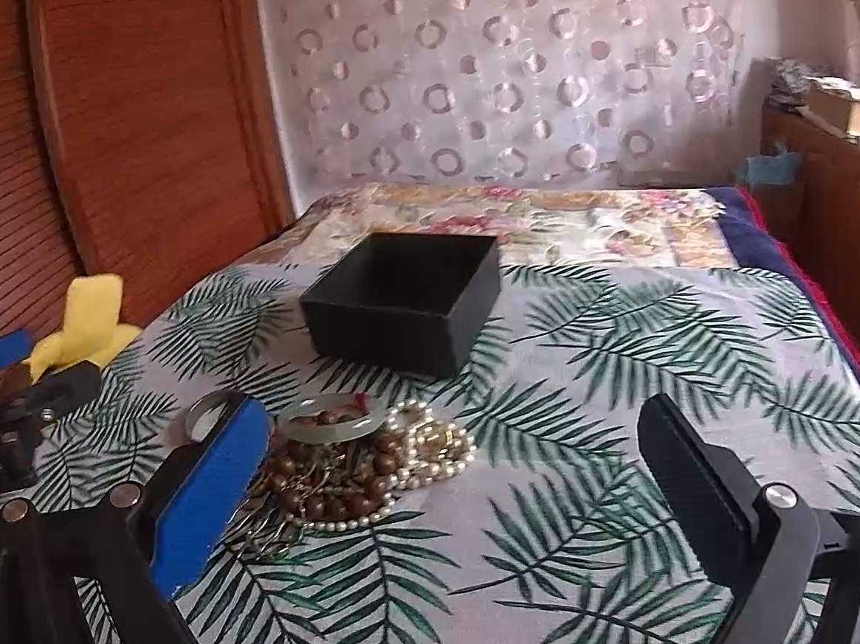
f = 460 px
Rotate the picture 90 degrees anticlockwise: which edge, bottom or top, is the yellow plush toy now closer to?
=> Bottom
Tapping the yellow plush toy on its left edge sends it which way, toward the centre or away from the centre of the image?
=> Toward the centre
